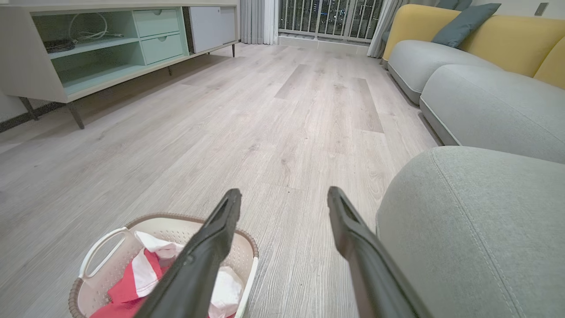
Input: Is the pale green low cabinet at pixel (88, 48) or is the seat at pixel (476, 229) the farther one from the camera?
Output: the pale green low cabinet
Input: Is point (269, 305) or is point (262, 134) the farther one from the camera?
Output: point (262, 134)
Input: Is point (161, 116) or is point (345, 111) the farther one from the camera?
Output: point (345, 111)
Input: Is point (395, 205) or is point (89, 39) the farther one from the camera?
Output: point (89, 39)
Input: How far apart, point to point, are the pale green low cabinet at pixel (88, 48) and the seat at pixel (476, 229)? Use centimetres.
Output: 153.6 cm
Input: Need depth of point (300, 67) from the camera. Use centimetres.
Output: 257.6 cm
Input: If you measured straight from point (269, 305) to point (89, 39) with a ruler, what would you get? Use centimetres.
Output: 159.7 cm
